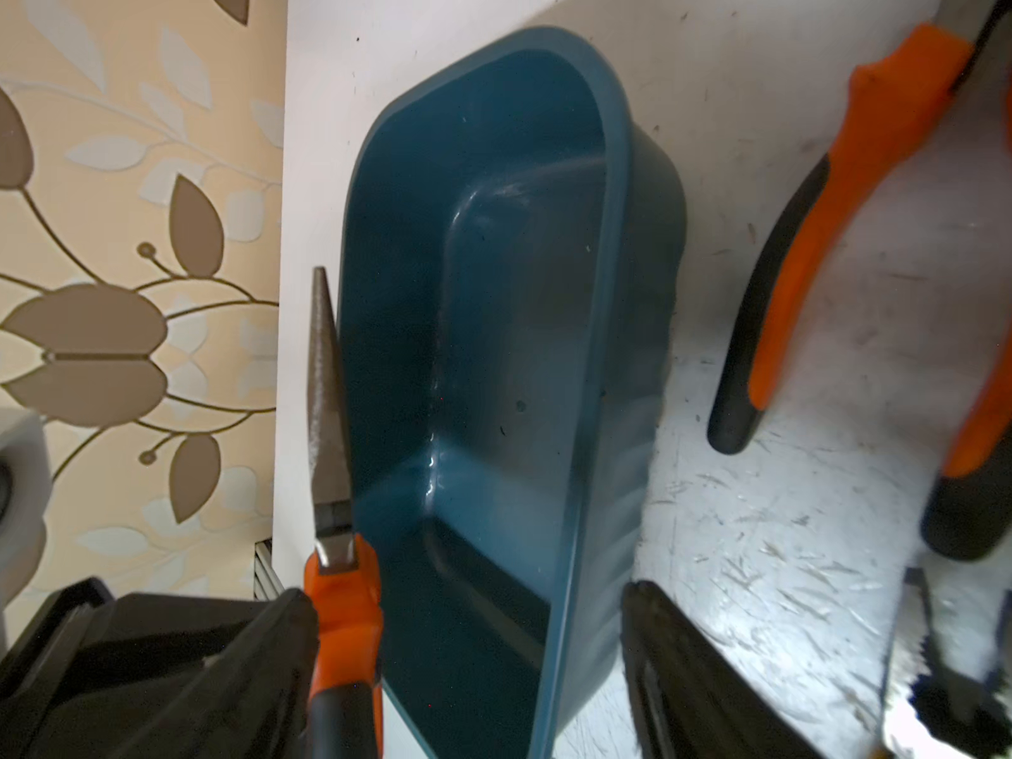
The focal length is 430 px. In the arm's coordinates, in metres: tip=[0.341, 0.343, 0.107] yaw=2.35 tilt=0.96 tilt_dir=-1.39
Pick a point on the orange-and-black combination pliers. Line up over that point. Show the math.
Orange-and-black combination pliers: pixel (901, 90)
Spot straight below the gripper: (570, 566)
Error right in the picture ≈ 0.063 m
Error up in the picture ≈ 0.112 m
Picture right, in the arm's axes = (cos(yaw), sin(yaw)) = (cos(2.35), sin(2.35)) = (-0.703, 0.711)
Picture up, in the arm's axes = (-sin(yaw), cos(yaw)) = (-0.711, -0.703)
Move = error right × picture right + error up × picture up = 0.063 × (-0.703, 0.711) + 0.112 × (-0.711, -0.703) = (-0.124, -0.034) m
Goal = tip + move = (0.341, 0.343) + (-0.124, -0.034) = (0.217, 0.309) m
Length of the move = √((-0.124)² + (-0.034)²) = 0.129 m
Already lined up (within 0.02 m)? 0.129 ≥ 0.02, so no
